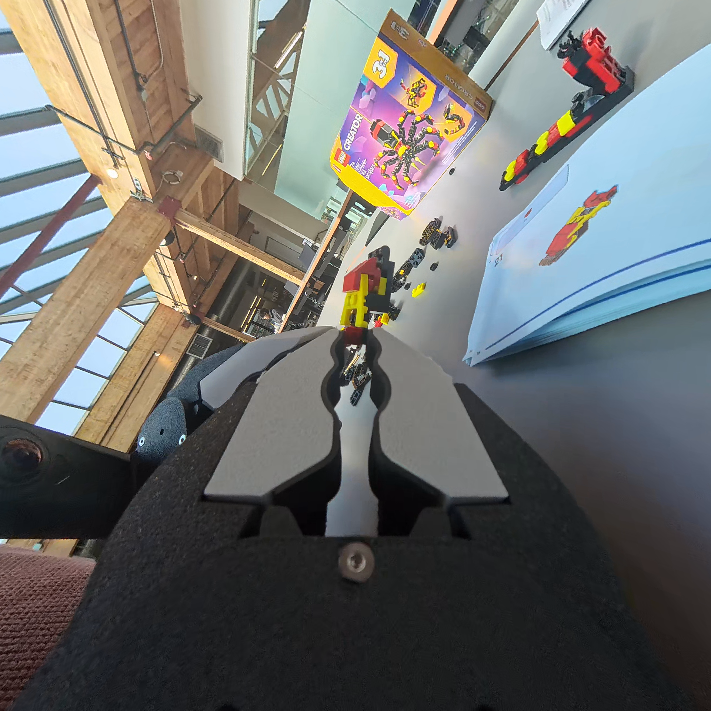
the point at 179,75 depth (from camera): 389 cm
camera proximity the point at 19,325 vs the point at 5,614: The point at 5,614
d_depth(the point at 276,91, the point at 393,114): 352 cm
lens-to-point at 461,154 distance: 36 cm
